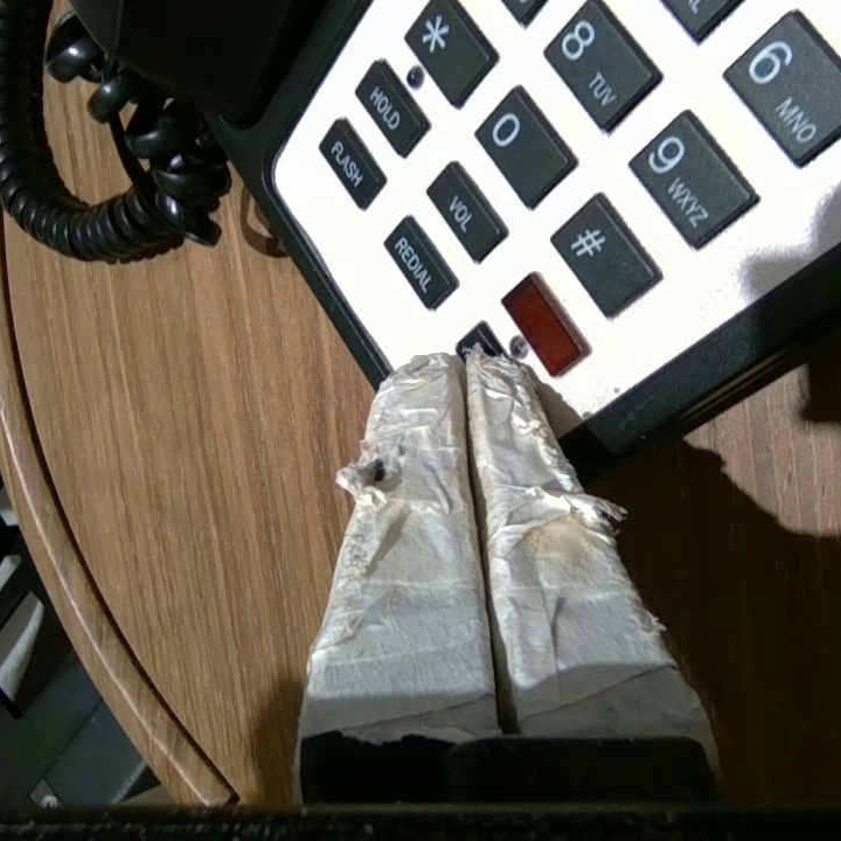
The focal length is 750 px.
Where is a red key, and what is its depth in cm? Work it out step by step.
Location: (544, 322)
Opposite edges: (518, 285), (572, 366)
Span in pixels = sqrt((572 - 518)^2 + (366 - 285)^2) = 97 px
True span ≈ 1.5 cm
Depth = focal length * true span / span in pixels = 750 * 1.5 / 97 = 11.6 cm
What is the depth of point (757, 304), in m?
0.095
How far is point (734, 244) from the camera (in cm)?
9.5
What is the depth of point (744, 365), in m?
0.098
